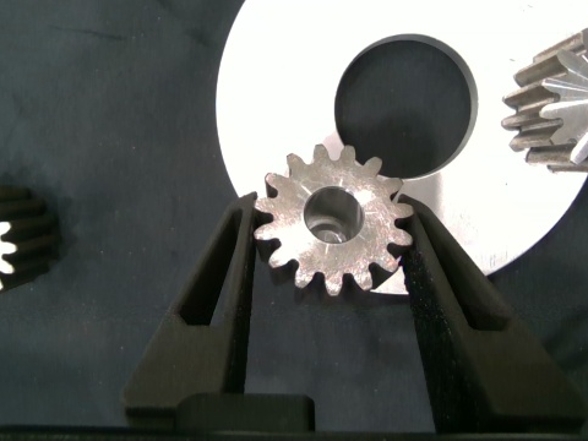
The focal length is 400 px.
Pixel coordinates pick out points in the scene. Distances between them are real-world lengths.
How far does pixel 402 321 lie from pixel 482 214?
0.052 m

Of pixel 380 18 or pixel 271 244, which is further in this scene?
pixel 380 18

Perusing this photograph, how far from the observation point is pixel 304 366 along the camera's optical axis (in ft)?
0.545

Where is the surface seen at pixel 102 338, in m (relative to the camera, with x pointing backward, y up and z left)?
(-0.170, -0.051, 0.083)

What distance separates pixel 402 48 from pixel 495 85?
0.114 feet

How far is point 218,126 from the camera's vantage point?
147 millimetres

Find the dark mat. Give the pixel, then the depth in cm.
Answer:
[85,123], 15.8 cm

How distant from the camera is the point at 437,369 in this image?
0.283ft

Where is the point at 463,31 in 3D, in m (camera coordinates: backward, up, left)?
(-0.135, 0.065, -0.058)

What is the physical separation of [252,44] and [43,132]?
0.093m

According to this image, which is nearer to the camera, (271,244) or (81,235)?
(271,244)

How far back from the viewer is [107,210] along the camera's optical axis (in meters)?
0.162

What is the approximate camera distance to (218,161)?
0.512ft

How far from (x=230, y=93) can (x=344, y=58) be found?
4.3 cm

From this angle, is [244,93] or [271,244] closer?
[271,244]

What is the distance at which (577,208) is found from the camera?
14.8 centimetres

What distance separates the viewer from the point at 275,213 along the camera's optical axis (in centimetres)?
10.2

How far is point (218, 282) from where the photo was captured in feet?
0.305
